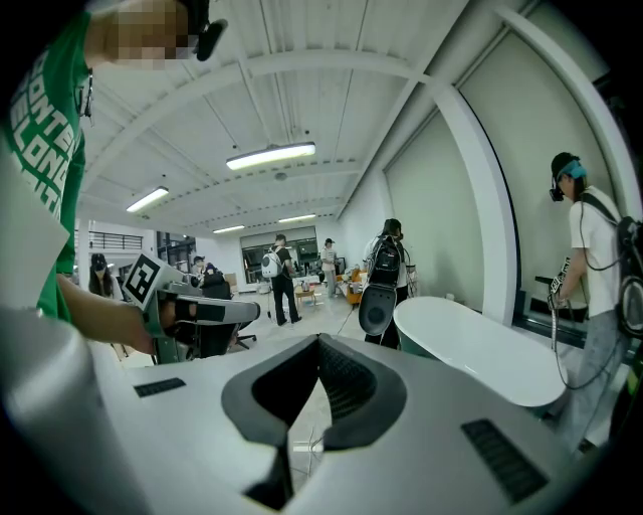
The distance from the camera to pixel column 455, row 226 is 49 inches.
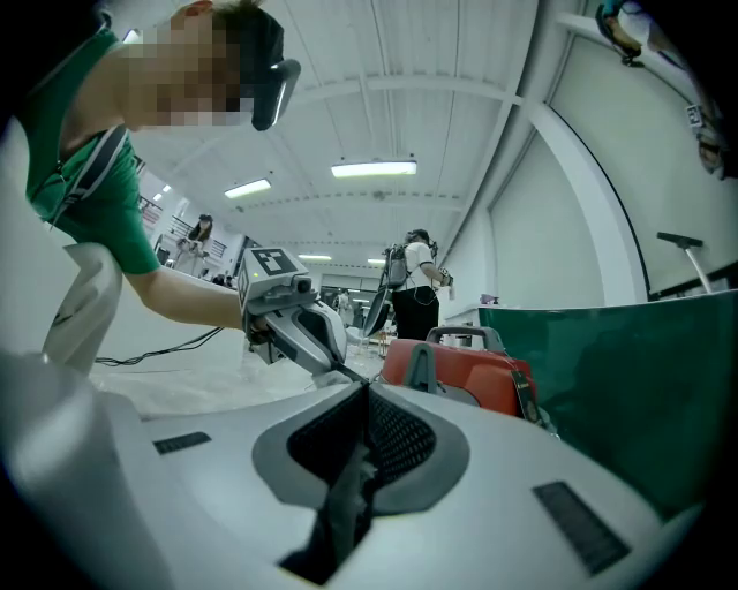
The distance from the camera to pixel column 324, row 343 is 8 inches.
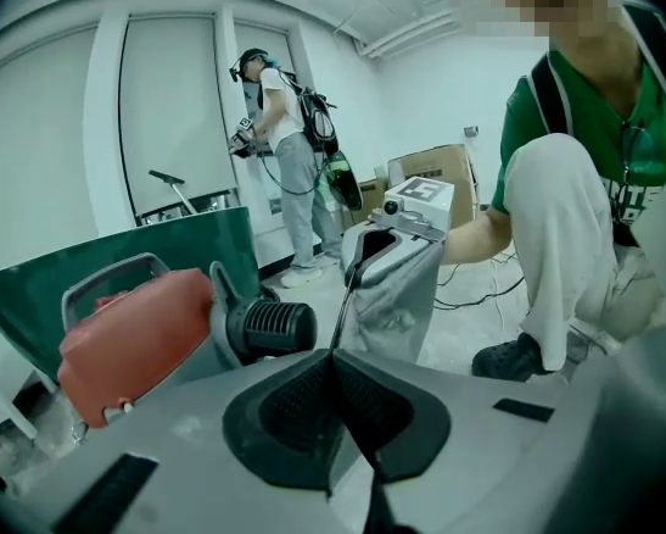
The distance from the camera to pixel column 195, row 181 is 42 inches.
